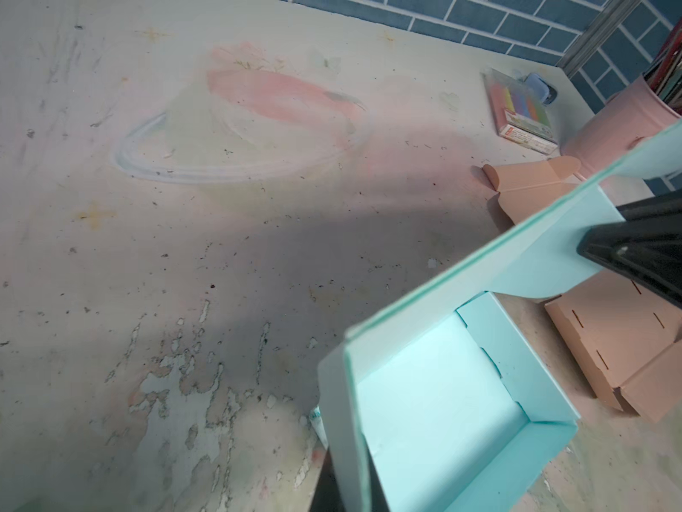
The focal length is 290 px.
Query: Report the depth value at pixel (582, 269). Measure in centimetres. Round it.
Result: 17 centimetres
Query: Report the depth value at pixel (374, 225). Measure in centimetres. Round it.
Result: 30 centimetres
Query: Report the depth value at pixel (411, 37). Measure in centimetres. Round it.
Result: 51 centimetres
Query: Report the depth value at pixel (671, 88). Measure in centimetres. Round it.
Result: 37 centimetres
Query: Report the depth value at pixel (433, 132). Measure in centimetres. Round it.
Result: 40 centimetres
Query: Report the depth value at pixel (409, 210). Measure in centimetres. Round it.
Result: 32 centimetres
